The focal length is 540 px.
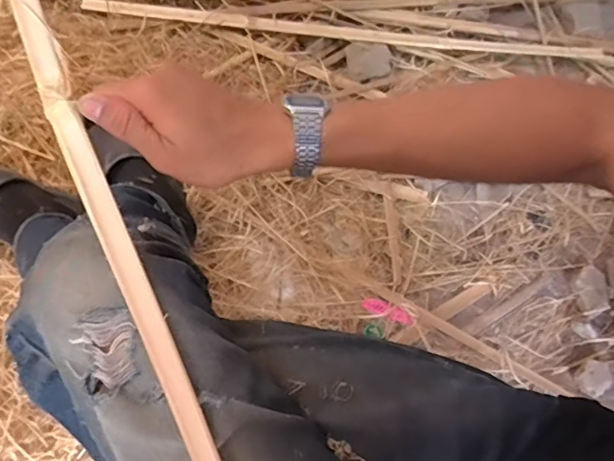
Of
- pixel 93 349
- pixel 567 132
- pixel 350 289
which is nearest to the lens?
pixel 93 349

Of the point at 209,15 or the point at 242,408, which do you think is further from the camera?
the point at 209,15

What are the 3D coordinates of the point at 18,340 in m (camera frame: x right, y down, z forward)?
(-0.219, 0.084, 0.413)

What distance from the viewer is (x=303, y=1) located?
43.30 inches

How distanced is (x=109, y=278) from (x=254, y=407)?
132 mm

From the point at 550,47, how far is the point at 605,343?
1.911ft

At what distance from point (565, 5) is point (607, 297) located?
64.2cm

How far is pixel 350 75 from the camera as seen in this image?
3.439ft

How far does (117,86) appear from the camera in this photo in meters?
0.368

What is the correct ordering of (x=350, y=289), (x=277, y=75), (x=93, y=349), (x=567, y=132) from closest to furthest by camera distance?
(x=93, y=349) < (x=567, y=132) < (x=350, y=289) < (x=277, y=75)

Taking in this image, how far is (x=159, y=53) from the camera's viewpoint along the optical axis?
1.042 m

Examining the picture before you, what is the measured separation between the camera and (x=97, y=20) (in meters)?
1.035

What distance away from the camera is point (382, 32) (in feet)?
3.536

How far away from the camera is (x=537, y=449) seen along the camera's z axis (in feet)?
1.449

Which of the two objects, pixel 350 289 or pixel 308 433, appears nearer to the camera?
pixel 308 433

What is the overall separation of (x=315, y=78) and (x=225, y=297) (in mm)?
458

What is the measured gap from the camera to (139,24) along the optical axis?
3.435 ft

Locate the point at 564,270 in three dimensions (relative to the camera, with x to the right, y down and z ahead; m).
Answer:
(0.446, 0.069, 0.942)

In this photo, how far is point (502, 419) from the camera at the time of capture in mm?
451

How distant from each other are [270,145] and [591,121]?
0.231 m

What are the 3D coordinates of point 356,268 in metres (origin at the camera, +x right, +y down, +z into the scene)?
(0.083, 0.064, 0.926)

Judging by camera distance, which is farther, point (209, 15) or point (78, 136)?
point (209, 15)

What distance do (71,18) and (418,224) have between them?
75.5 cm
